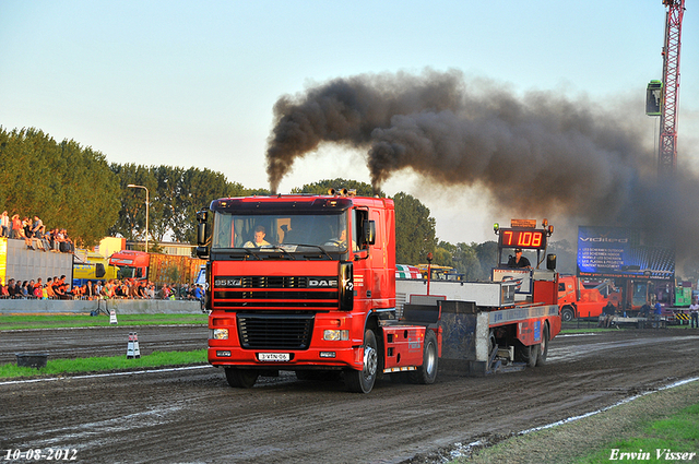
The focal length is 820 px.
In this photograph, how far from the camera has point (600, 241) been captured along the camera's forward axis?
66000 mm

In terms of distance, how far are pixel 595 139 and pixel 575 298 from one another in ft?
68.9

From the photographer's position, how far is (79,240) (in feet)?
225

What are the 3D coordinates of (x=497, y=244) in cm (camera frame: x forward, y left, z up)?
(2364, -429, -35)

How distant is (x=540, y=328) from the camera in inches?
846

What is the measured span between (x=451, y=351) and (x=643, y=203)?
3336 cm

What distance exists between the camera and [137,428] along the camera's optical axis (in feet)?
31.7

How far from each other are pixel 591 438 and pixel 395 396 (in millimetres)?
4482

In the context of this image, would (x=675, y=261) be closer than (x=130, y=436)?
No

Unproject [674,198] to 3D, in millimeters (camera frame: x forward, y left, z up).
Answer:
(49000, -19520, 2034)

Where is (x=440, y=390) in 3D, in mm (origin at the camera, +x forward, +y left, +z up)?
(14906, -1667, -2894)

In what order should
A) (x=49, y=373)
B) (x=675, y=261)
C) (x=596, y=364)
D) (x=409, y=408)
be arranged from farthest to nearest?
(x=675, y=261) > (x=596, y=364) > (x=49, y=373) > (x=409, y=408)

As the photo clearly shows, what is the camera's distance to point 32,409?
1093 cm

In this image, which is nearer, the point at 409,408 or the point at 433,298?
the point at 409,408

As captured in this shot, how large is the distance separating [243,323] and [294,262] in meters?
1.38

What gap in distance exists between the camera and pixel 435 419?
11.0m

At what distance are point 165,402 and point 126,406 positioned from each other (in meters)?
0.70

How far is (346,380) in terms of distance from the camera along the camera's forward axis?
1378 centimetres

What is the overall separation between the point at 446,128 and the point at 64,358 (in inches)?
527

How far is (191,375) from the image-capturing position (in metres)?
16.7

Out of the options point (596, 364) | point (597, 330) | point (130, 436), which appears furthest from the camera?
point (597, 330)

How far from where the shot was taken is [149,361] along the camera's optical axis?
1877 cm
